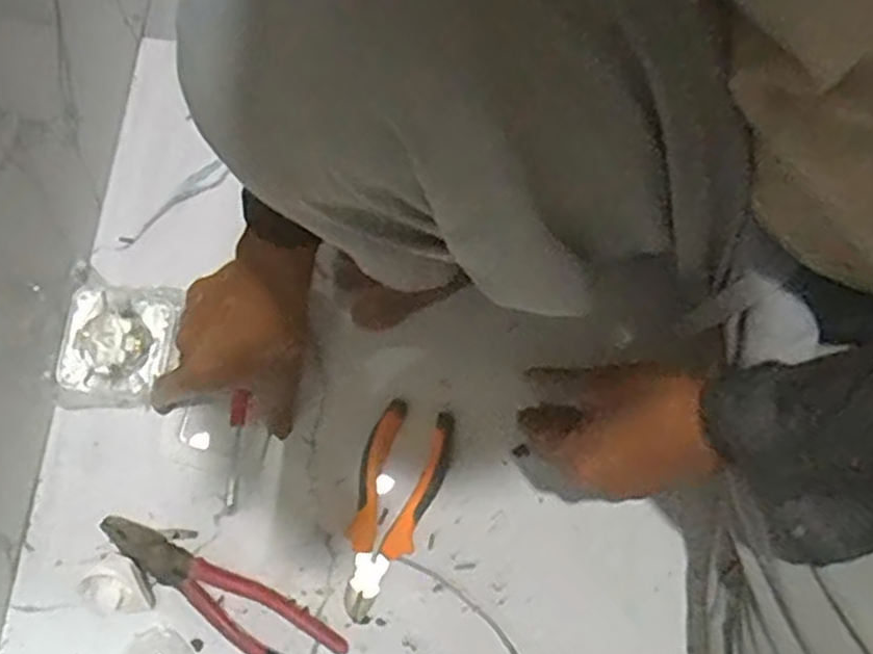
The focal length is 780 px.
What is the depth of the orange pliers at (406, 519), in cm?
57.3
